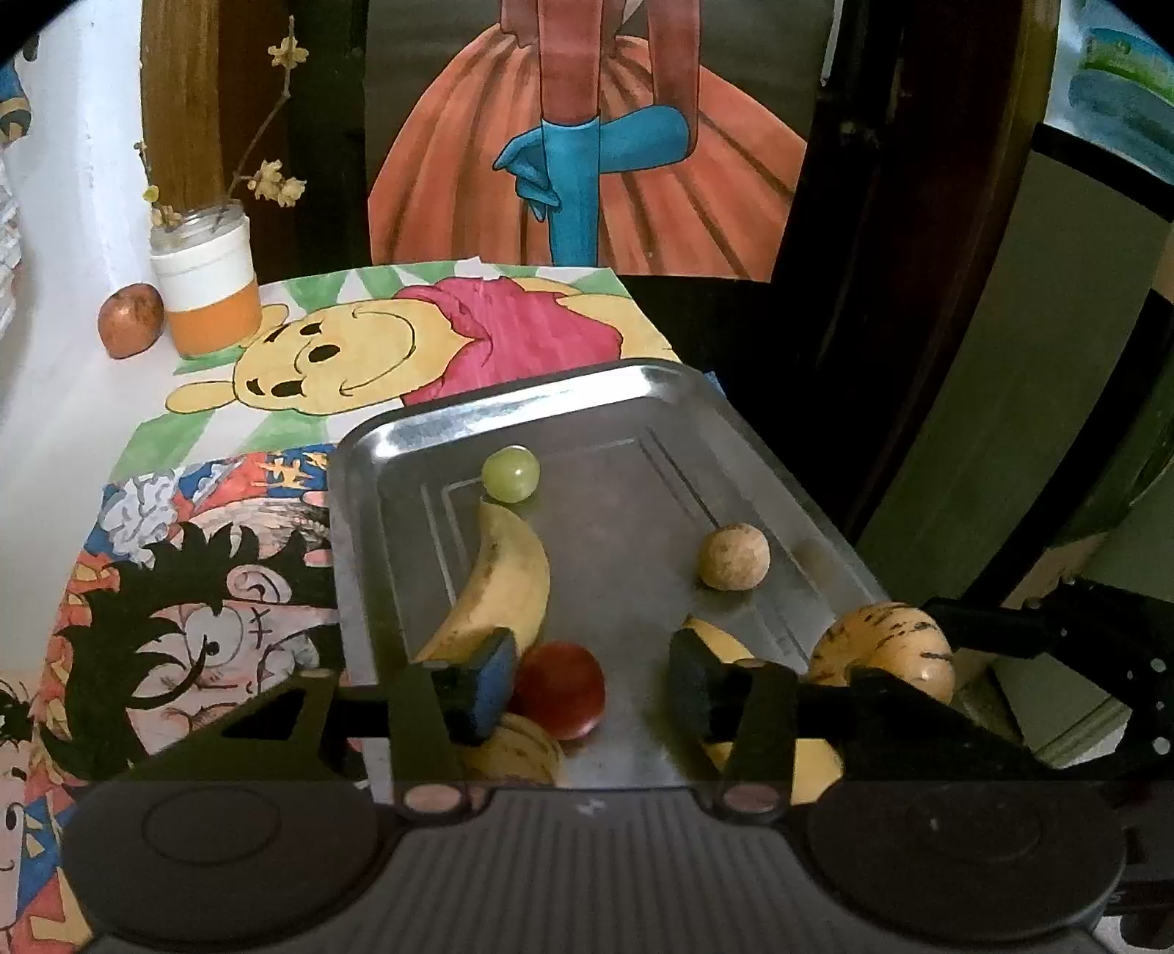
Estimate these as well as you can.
Question: To bring the tan round fruit at (734, 555) to the banana, is the motion to the right or to the left in the image?
1: left
2: right
Answer: 1

Question: At a 0.061 m opening, is the tan round fruit at (734, 555) too wide for the gripper fingers?
1: Yes
2: No
Answer: 2

Question: Compared to the metal tray at (660, 396), is the tan round fruit at (734, 555) down or up on screen?
1: up
2: down
Answer: 2

Question: To bring the green grape to the tan round fruit at (734, 555), should the robot move it toward the left or the right side of the image?
1: left
2: right
Answer: 2

Question: Check this for me: is the green grape wider than 0.04 m?
1: No
2: Yes
Answer: 1

Question: If the metal tray at (660, 396) were slid to the banana, which way would it move in the image, down or up?
1: down
2: up
Answer: 1

